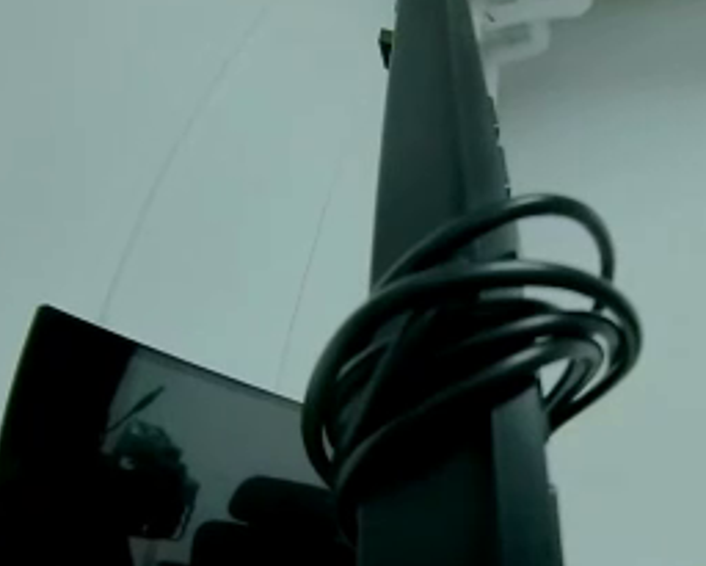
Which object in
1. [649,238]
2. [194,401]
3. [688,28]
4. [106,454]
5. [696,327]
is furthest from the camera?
[688,28]

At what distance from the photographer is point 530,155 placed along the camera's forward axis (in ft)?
4.646

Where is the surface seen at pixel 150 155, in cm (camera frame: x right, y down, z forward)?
(-24.5, -15.5, 50.1)

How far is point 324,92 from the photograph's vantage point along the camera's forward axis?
0.787m

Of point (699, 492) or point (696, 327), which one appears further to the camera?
point (696, 327)

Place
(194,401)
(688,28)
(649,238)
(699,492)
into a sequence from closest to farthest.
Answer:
(194,401), (699,492), (649,238), (688,28)

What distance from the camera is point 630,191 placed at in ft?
3.697

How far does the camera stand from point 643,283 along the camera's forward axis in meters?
0.965

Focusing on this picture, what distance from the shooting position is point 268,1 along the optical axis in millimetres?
676

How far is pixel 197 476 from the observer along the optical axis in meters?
0.252

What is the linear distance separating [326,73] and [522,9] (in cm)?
98.6

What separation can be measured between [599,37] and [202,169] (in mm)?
1893

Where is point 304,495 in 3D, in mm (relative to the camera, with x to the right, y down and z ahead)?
(-45, 171, 316)

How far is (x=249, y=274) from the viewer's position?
0.614 meters

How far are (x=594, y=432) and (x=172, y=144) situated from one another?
1.024m

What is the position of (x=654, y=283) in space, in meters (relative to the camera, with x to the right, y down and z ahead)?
(0.810, -0.027, 0.948)

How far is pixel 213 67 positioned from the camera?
1.915ft

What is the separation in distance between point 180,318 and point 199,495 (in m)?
0.303

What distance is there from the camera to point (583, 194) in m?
1.216

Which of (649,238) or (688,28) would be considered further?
(688,28)

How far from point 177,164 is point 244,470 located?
404mm

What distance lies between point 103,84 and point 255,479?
458 mm

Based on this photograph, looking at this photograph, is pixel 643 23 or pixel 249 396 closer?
pixel 249 396
